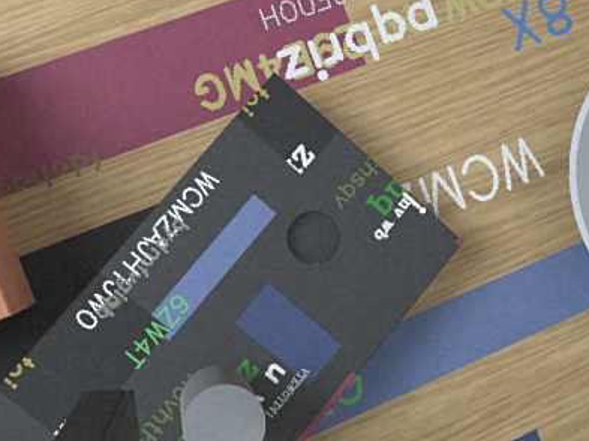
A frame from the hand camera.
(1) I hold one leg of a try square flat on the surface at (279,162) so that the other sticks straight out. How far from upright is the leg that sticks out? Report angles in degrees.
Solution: 0 deg
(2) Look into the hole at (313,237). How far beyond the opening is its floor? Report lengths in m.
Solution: 0.004 m
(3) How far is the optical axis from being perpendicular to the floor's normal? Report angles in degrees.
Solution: 81 deg
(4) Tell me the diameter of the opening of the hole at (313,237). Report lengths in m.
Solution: 0.016 m
